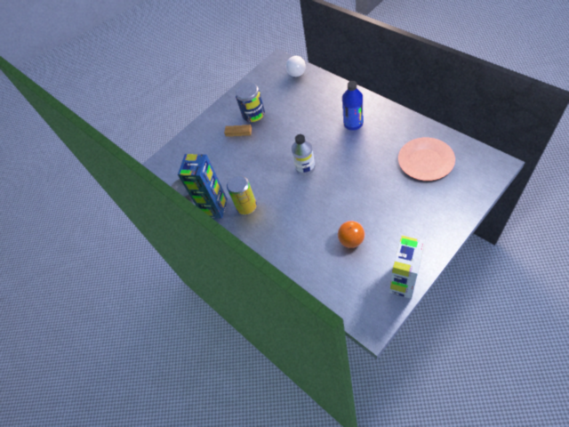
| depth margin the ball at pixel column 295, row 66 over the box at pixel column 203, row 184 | 0.38 m. |
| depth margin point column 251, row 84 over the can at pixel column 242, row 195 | 0.23 m. |
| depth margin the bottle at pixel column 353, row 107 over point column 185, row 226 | 0.57 m. |
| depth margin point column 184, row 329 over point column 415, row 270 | 1.01 m. |
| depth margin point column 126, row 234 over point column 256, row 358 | 0.46 m. |
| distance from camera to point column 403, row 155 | 1.39 m. |
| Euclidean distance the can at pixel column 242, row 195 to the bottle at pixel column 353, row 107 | 0.46 m. |
